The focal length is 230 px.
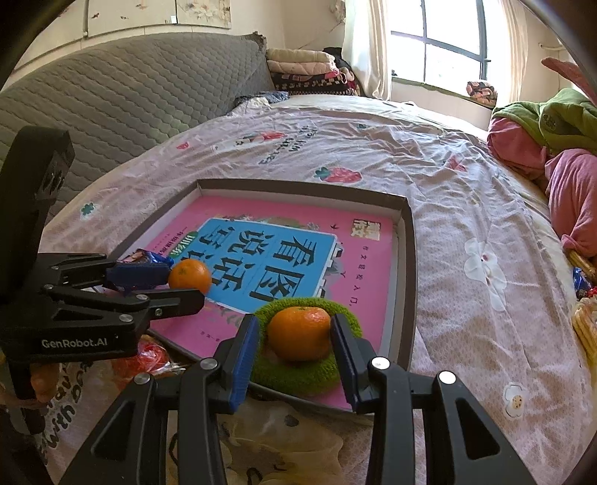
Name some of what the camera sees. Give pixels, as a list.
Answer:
- grey headboard (111,97)
- green knitted ring (337,307)

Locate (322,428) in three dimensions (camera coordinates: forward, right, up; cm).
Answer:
(9.3, 1.3, -8.4)

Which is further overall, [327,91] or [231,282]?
[327,91]

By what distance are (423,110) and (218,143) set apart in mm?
1293

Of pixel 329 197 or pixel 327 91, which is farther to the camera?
pixel 327 91

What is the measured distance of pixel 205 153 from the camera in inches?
17.91

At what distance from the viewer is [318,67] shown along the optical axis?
1.25 m

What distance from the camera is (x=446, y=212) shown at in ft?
0.86

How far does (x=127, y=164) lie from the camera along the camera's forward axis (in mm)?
538

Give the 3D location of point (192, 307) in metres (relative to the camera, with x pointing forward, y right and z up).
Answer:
(0.145, -0.072, -0.032)

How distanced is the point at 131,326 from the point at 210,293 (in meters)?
0.11

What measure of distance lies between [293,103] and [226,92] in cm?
38.2

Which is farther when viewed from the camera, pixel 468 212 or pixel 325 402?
pixel 468 212

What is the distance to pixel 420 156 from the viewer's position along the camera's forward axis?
0.40 metres

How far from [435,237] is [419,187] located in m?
0.13

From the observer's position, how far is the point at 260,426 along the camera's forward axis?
0.295 ft

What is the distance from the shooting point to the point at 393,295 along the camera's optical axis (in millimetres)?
176

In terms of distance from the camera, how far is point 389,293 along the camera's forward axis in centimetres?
17.8
